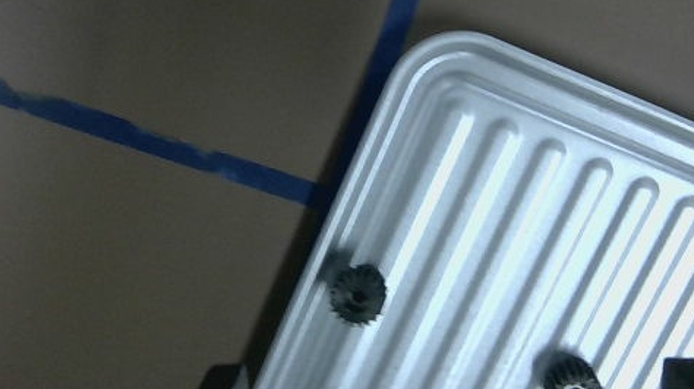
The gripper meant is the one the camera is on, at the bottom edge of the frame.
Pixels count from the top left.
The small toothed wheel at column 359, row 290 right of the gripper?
nope
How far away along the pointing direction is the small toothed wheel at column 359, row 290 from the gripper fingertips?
0.100 m
